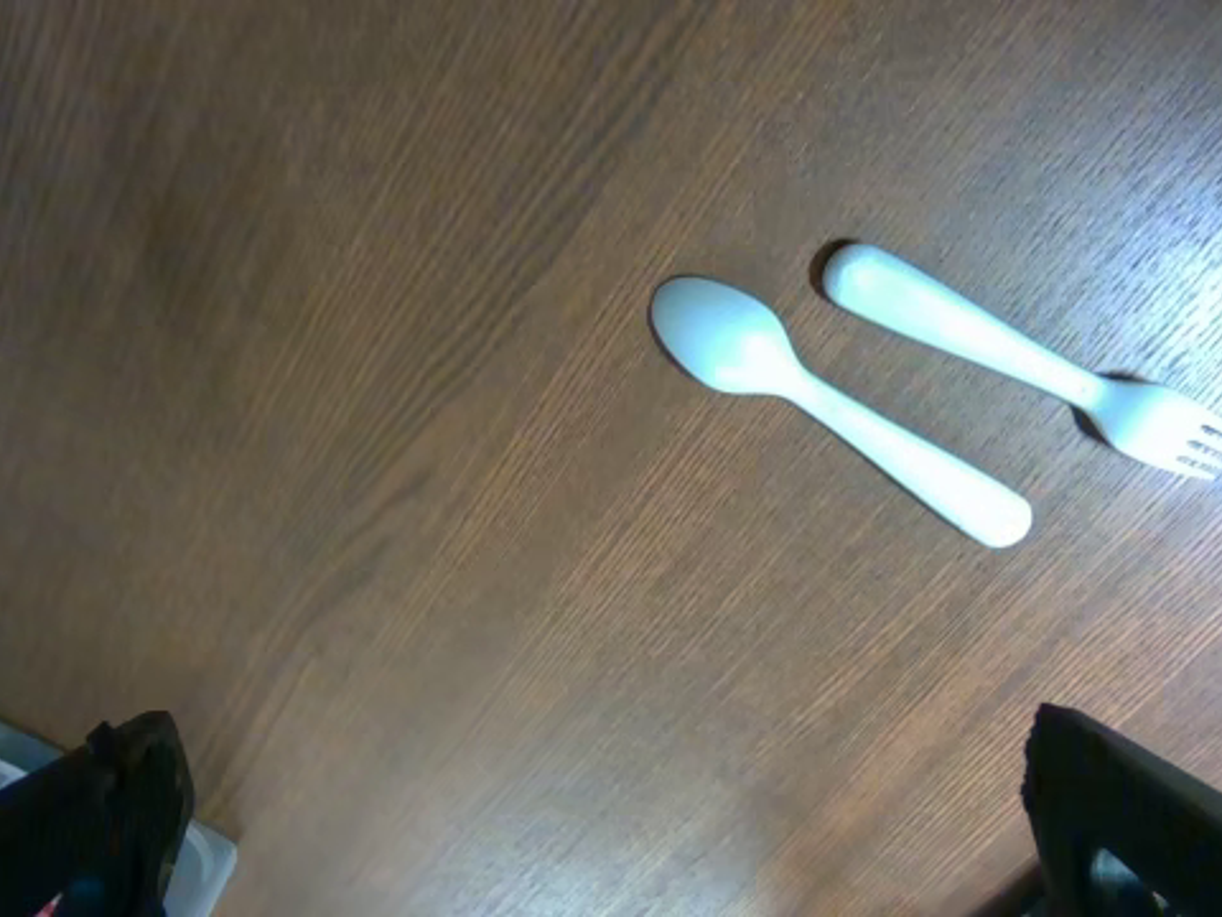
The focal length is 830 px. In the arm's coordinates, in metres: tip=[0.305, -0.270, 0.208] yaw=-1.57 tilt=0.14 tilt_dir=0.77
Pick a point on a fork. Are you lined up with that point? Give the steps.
Fork: at (1162, 429)
Spot straight below the gripper: (648, 360)
Offset right in the image ≈ 0.174 m
Offset up in the image ≈ -0.016 m
Image right, in the arm's axes = (cos(yaw), sin(yaw)) = (cos(-1.57), sin(-1.57)) = (0.001, -1.000)
Image up, in the arm's axes = (-sin(yaw), cos(yaw)) = (1.000, 0.001)
Move = offset right × image right + offset up × image up = 0.174 × (0.001, -1.000) + (-0.016) × (1.000, 0.001) = (-0.016, -0.174) m
New position = tip + move = (0.305, -0.270) + (-0.016, -0.174) = (0.289, -0.444) m
Length of the move = √((-0.016)² + (-0.174)²) = 0.175 m
Lined up (within 0.02 m)? 0.175 ≥ 0.02, so no
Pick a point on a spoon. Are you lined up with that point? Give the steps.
Spoon: at (721, 332)
Spot straight below the gripper: (648, 360)
Offset right in the image ≈ 0.025 m
Offset up in the image ≈ 0.013 m
Image right, in the arm's axes = (cos(yaw), sin(yaw)) = (cos(-1.57), sin(-1.57)) = (0.001, -1.000)
Image up, in the arm's axes = (-sin(yaw), cos(yaw)) = (1.000, 0.001)
Move = offset right × image right + offset up × image up = 0.025 × (0.001, -1.000) + 0.013 × (1.000, 0.001) = (0.013, -0.025) m
New position = tip + move = (0.305, -0.270) + (0.013, -0.025) = (0.318, -0.295) m
Length of the move = √(0.013² + (-0.025)²) = 0.028 m
Lined up (within 0.02 m)? 0.028 ≥ 0.02, so no
